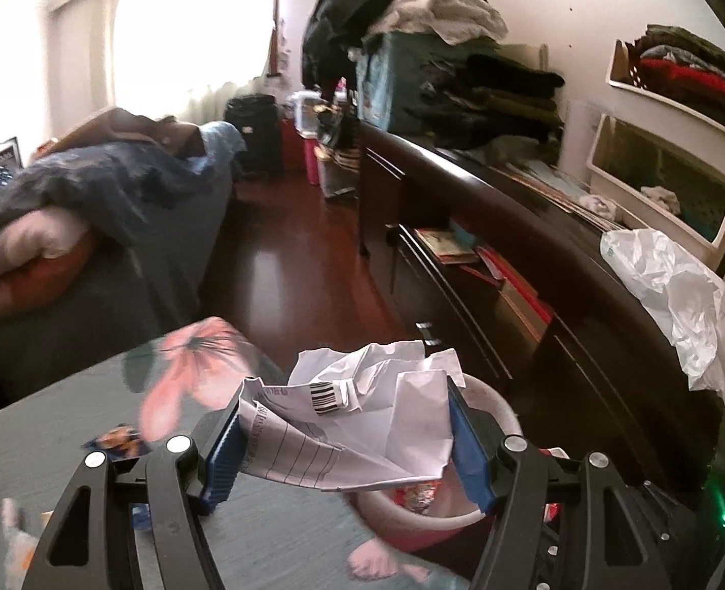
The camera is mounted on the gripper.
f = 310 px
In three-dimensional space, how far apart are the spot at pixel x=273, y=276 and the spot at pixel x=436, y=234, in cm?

I'd say 79.9 cm.

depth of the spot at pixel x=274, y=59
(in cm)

Depth: 213.6 cm.

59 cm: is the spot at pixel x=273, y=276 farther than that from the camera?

yes

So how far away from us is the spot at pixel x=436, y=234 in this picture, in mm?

That's 884 mm.

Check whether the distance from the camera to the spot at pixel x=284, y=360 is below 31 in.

no

